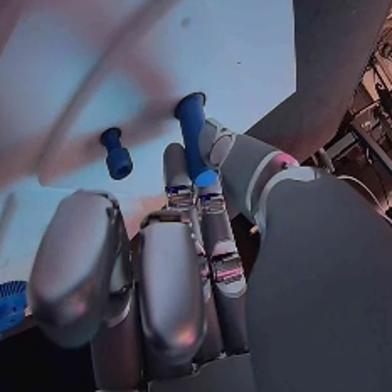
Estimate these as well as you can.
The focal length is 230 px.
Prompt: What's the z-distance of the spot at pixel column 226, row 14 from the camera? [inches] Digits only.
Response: 4.2

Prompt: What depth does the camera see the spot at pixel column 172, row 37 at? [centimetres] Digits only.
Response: 10.1

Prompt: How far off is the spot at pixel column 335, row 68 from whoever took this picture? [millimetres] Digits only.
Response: 220

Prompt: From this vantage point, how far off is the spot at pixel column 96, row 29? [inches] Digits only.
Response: 3.2

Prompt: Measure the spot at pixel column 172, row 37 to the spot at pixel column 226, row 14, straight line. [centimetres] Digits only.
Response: 3.1

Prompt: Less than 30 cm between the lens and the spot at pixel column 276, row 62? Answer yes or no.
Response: Yes

